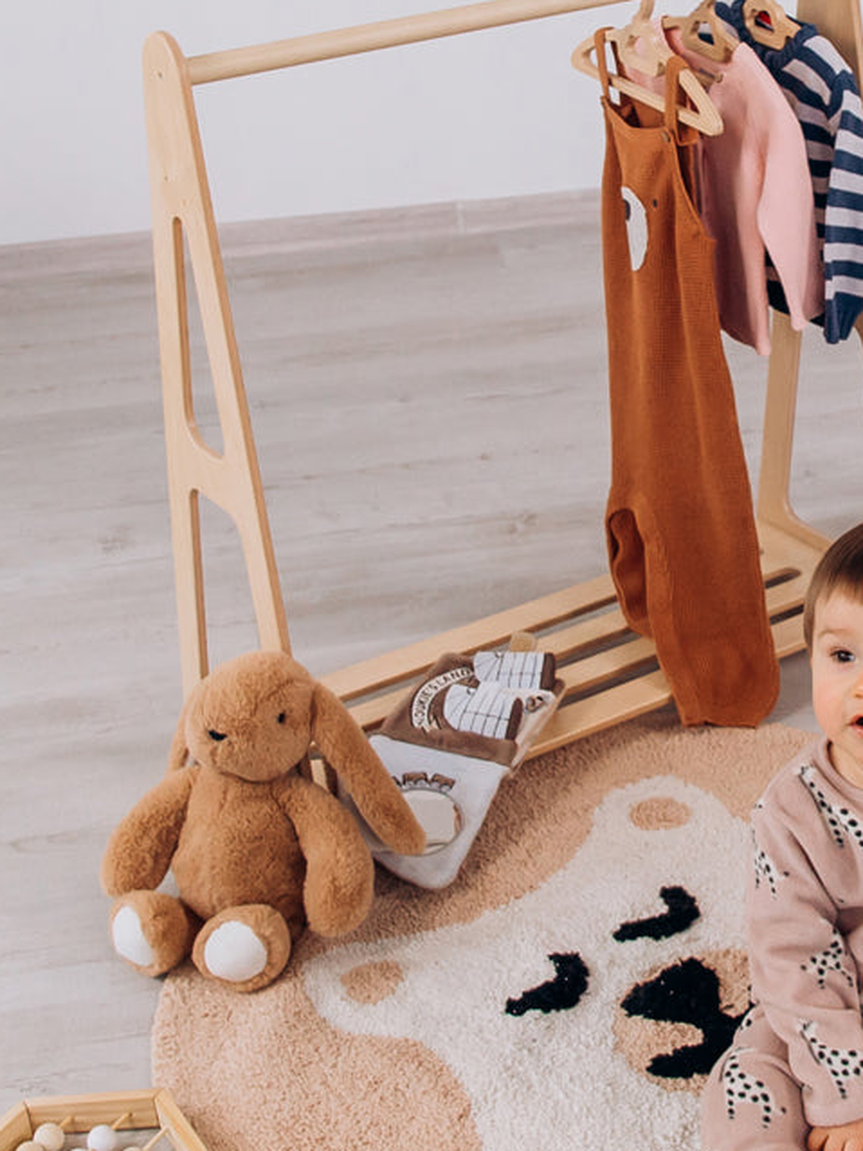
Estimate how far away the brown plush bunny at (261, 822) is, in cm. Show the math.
Edge pixels: (348, 712), (137, 970)
Real size ≈ 30.6 cm
Size in the image = √((348 - 137)² + (970 - 712)²) = 333 px
Focal length ≈ 1800 px
Distance = focal length × real size / size in the image = 1800 × 30.6 / 333 = 165.4 cm
